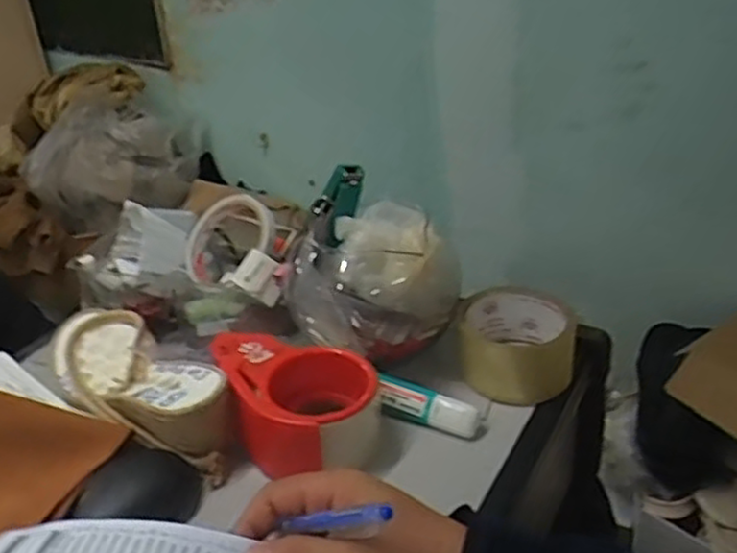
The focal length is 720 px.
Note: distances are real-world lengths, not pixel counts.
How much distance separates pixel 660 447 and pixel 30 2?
167.9cm

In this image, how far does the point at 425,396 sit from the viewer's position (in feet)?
1.756

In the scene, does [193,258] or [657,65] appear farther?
[657,65]

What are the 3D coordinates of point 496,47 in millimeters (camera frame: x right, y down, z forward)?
(213, -381, 1199)

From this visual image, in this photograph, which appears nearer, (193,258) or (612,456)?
(193,258)

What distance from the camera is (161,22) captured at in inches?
61.61

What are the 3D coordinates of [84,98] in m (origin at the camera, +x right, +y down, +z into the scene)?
(-0.563, -0.353, 1.430)

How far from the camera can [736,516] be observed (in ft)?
3.264

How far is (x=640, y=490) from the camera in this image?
1.047 meters

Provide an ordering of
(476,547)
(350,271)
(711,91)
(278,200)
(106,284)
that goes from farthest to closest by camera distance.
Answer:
(278,200)
(711,91)
(106,284)
(350,271)
(476,547)

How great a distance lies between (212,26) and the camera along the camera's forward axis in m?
1.531

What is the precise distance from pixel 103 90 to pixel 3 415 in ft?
3.620

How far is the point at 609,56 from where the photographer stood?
1139 millimetres

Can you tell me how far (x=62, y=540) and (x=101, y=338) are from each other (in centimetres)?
27.4

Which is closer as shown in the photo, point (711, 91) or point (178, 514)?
point (178, 514)

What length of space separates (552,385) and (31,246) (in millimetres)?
1328

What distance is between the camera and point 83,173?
57.96 inches

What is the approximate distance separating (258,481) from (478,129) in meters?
1.012

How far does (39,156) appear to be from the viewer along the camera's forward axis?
1.536 meters

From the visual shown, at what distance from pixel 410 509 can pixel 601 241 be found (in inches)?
48.75

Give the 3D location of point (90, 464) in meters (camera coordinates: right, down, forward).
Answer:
(-0.187, 0.126, 0.484)

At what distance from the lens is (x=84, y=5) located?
1.664 meters

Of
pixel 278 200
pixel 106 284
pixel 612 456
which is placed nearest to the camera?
pixel 106 284
